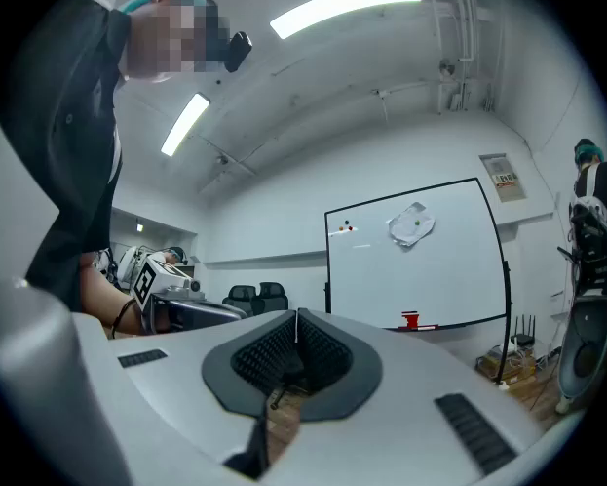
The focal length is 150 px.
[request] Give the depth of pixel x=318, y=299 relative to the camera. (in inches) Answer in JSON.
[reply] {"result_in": 63.5}
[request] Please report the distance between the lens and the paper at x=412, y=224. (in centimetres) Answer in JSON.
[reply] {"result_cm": 84.4}
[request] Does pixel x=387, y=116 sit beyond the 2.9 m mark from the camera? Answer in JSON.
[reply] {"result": false}
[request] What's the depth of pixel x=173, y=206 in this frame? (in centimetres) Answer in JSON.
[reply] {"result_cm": 254.1}
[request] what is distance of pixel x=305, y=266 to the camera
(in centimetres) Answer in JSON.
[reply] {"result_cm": 178.6}
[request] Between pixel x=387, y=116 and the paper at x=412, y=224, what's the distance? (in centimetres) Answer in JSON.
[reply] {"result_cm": 153.9}
